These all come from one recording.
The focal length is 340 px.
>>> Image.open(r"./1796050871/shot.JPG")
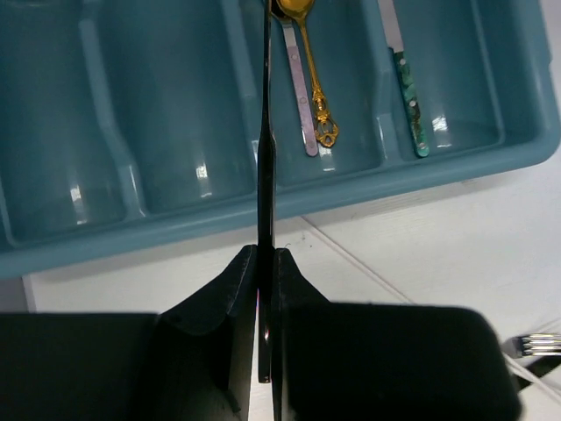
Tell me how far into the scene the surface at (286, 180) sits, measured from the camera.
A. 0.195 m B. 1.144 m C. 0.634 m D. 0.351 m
D. 0.351 m

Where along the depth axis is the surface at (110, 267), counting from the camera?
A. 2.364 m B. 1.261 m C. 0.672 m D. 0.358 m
D. 0.358 m

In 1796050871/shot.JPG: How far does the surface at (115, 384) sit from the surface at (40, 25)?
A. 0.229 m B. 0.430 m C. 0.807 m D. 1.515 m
B. 0.430 m

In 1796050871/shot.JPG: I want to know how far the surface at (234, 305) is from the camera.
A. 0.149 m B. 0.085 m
B. 0.085 m

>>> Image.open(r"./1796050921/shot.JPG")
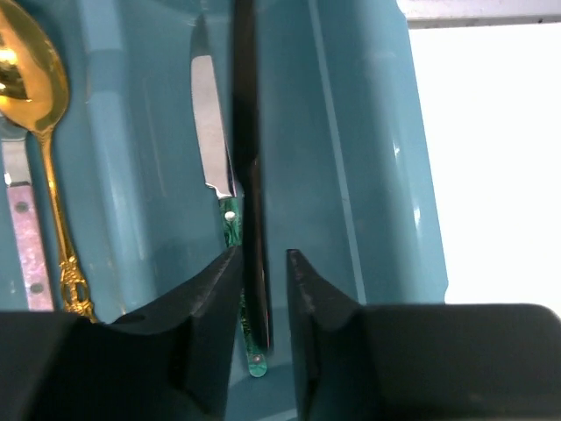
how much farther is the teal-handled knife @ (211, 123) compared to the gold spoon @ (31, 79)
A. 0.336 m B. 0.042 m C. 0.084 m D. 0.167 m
B. 0.042 m

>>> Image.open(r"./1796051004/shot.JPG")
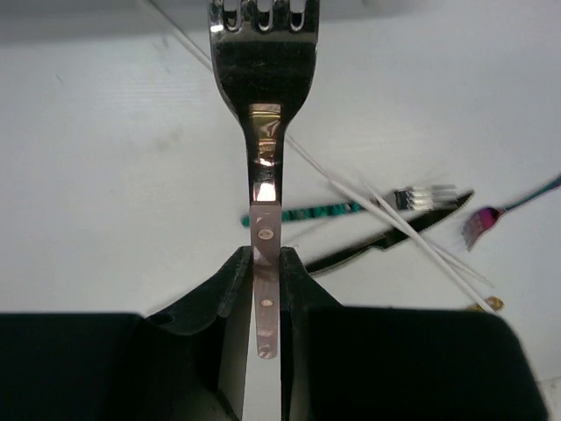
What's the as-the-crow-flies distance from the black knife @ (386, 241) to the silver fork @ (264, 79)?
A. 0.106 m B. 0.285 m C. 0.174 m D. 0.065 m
B. 0.285 m

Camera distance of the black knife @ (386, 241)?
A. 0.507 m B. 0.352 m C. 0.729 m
B. 0.352 m

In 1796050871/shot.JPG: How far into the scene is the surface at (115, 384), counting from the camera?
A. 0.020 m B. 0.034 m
B. 0.034 m

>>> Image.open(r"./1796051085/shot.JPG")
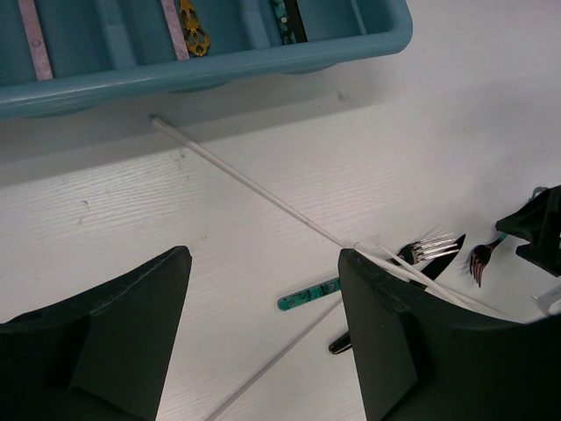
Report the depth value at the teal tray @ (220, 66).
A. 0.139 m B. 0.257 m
B. 0.257 m

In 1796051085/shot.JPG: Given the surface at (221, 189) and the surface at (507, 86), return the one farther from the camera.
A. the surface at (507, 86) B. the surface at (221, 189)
A. the surface at (507, 86)

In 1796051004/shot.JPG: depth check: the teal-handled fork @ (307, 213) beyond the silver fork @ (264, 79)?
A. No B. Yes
B. Yes

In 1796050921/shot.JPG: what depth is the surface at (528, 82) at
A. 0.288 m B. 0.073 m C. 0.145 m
A. 0.288 m

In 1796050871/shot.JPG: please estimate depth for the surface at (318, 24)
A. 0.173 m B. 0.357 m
B. 0.357 m

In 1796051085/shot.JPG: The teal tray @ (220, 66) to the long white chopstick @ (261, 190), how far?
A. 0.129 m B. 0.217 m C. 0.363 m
A. 0.129 m

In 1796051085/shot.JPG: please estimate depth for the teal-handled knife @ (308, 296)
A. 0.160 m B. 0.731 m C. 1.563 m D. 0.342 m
D. 0.342 m

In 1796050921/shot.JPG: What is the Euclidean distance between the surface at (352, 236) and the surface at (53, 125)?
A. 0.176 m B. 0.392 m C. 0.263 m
A. 0.176 m

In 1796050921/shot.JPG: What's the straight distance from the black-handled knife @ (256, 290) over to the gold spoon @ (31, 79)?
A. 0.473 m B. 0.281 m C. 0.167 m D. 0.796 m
C. 0.167 m

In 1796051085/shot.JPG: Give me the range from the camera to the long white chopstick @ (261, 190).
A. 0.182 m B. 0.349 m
B. 0.349 m

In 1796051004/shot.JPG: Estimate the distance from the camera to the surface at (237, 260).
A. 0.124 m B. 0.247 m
A. 0.124 m

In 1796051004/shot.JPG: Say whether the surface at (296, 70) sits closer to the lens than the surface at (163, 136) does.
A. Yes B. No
A. Yes

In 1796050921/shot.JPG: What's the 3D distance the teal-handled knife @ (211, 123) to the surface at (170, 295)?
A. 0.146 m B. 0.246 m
A. 0.146 m

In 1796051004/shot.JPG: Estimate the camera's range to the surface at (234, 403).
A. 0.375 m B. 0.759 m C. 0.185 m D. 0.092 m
D. 0.092 m

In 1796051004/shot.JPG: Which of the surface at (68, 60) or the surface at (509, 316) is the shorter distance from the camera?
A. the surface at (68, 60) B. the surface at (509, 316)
A. the surface at (68, 60)

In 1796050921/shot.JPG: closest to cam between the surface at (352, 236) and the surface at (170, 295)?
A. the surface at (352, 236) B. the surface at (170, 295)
B. the surface at (170, 295)

